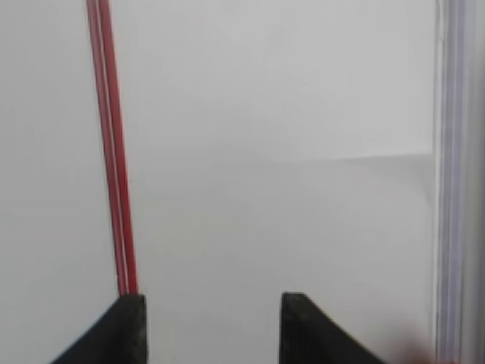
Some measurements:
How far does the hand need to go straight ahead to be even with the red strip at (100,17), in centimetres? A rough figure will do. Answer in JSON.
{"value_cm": 15}
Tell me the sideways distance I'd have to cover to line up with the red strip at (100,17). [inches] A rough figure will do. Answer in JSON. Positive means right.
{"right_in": -2}
